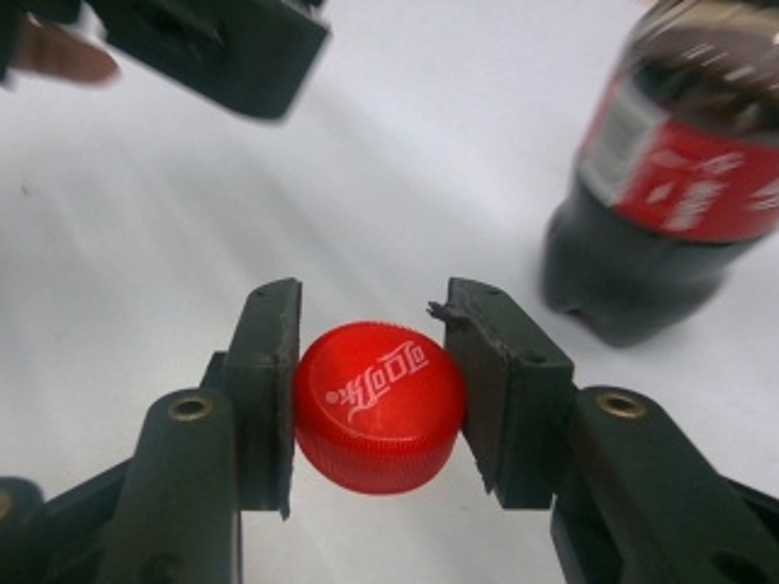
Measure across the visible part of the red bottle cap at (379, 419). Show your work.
Real size ~ 2.9 cm
Opposite edges: (379, 322), (379, 495)
Apparent size = 495 - 322 = 173 px
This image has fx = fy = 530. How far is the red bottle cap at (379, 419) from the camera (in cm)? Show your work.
Distance from the camera = focal length * real size / apparent size = 530 * 2.9 / 173 = 8.9 cm
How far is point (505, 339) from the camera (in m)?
0.08
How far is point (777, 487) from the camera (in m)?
0.17
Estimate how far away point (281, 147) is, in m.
0.28
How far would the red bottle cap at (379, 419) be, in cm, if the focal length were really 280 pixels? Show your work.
Distance from the camera = focal length * real size / apparent size = 280 * 2.9 / 173 = 4.7 cm
